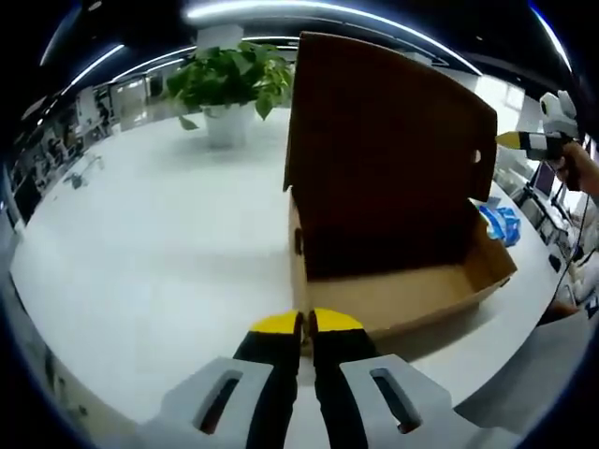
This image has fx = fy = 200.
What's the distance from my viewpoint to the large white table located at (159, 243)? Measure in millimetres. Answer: Roughly 239mm from the viewpoint.
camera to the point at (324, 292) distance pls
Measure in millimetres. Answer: Roughly 208mm.
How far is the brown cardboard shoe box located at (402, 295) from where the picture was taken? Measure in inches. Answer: Estimated at 8.1in.
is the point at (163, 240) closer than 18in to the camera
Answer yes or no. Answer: Yes.
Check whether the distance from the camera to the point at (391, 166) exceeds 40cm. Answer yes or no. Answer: No.
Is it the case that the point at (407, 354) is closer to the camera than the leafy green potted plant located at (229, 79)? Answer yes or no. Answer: Yes.
